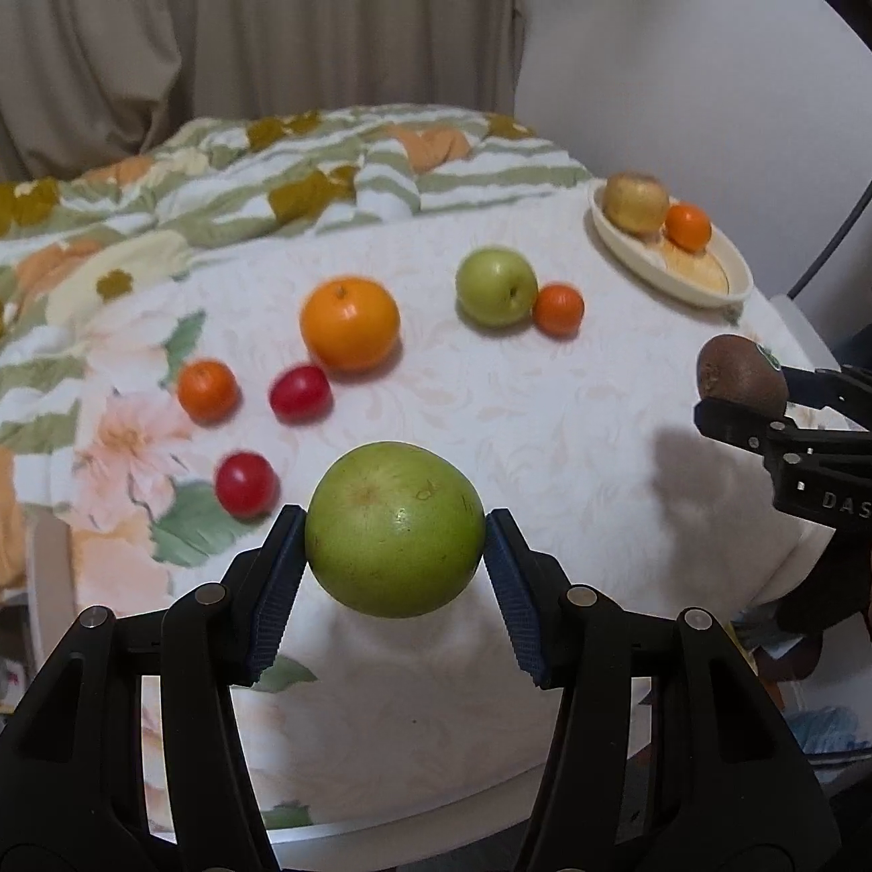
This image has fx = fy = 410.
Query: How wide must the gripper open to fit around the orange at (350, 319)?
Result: Somewhere near 56 mm.
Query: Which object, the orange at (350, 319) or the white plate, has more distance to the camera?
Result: The white plate is farther.
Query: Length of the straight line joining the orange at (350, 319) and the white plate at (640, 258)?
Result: approx 256 mm
